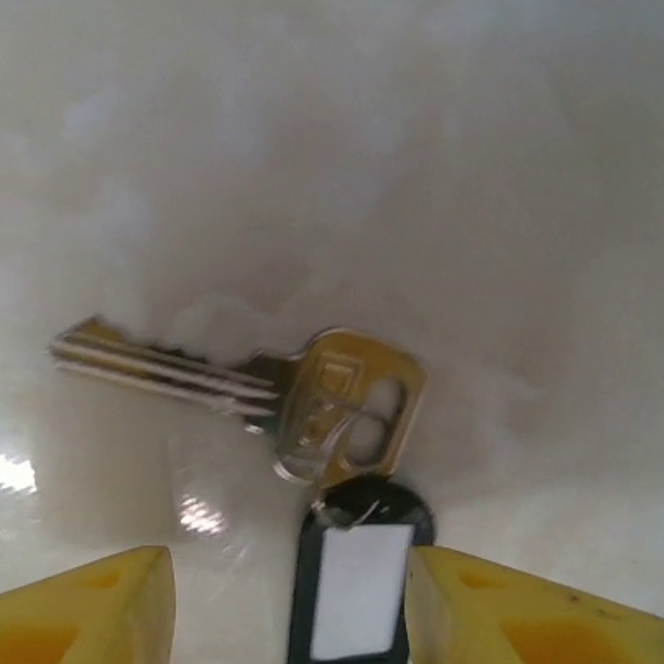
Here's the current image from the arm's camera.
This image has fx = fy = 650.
the small black key tag at (347, 638) forward distance from tips along the tool axis: 1 cm.
gripper line-up move for the small black key tag at (347, 638): Right: 1 cm; down: 3 cm.
